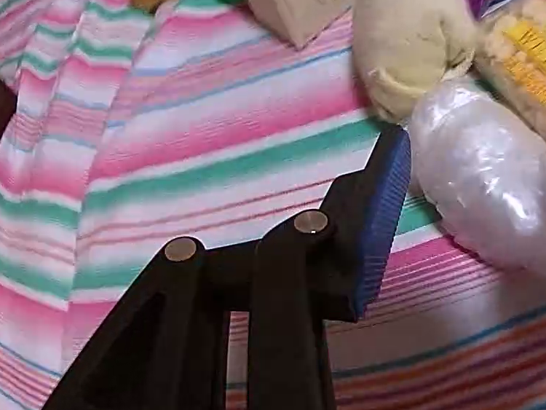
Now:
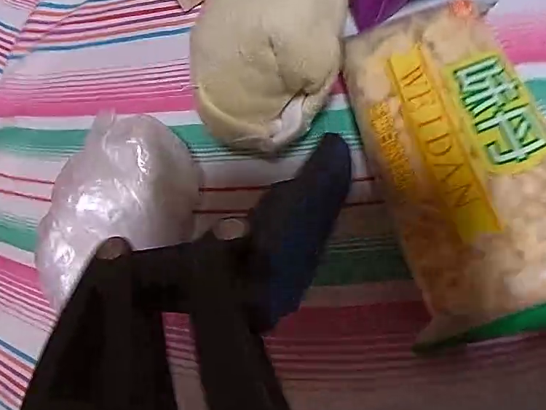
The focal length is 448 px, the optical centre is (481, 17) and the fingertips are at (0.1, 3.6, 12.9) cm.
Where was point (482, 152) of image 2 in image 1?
out of view
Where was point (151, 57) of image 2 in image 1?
[281, 89]
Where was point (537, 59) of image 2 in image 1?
out of view
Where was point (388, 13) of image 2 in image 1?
[483, 11]
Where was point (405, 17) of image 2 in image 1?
[500, 8]
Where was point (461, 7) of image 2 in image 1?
out of view
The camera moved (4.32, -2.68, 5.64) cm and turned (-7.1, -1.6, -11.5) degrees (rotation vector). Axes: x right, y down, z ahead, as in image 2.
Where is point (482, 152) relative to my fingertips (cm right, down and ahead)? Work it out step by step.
Match in image 1: out of view, so can't triangulate
Depth by eye: about 10.7 cm
Right of the camera = (x - centre x) * depth / focal length = (482 - 481) * 10.7 / 448 = 0.0 cm
Down from the camera = (y - centre y) * depth / focal length = (152 - 17) * 10.7 / 448 = 3.2 cm
Offset = (right, down, depth) - fingertips = (0.0, 3.2, 10.7) - (0.1, 3.6, 12.9) = (-0.1, -0.4, -2.2) cm
Between the fingers? yes
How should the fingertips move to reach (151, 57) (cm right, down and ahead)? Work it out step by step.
Match in image 1: (281, 89)
Lens distortion: too large to triangulate
Depth by eye: about 15.1 cm
Right of the camera: about -13.9 cm
Down from the camera: about 1.7 cm
Offset = (right, down, depth) - fingertips = (-13.9, 1.7, 15.1) - (0.1, 3.6, 12.9) = (-14.0, -1.9, 2.2) cm
Between the fingers? no
